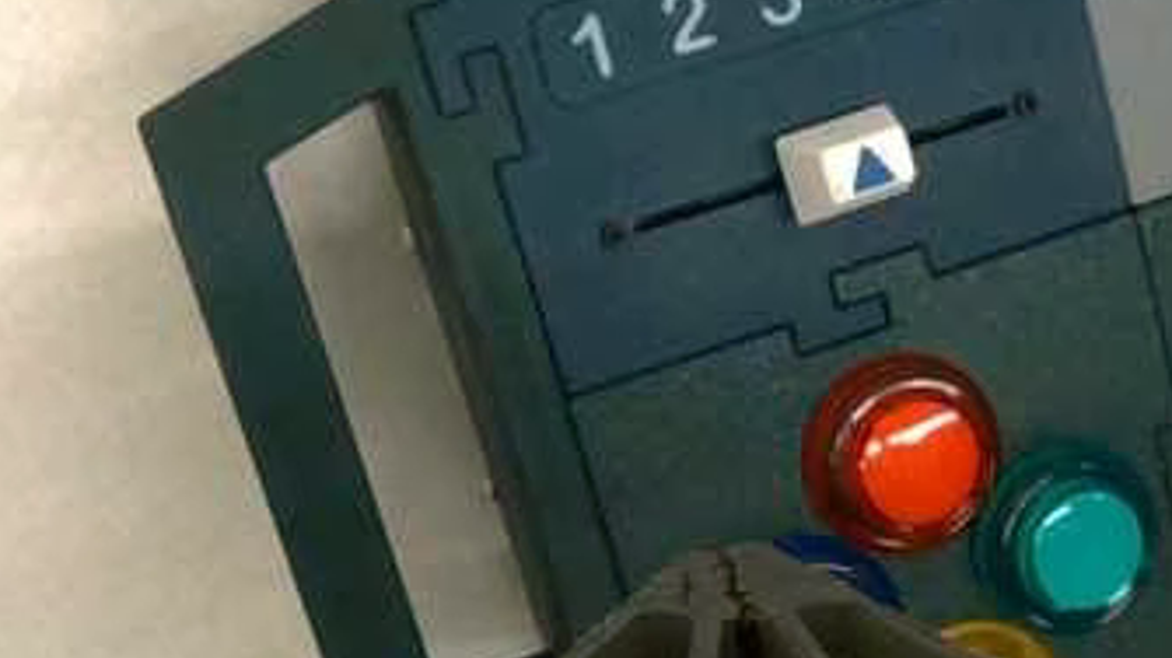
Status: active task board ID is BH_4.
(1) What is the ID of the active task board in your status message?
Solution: The active task board ID is BH_4.
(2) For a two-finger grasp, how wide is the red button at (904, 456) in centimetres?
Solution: 3 centimeters, roughly.
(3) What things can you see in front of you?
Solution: I can see a dark board with a handle opening, a slider, printed numbers and several coloured round buttons, plus my gripper fingers, over a pale surface.
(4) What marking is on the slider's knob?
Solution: The slider's knob has a blue triangle on a white patch.
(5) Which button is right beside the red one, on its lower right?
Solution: The teal-green button
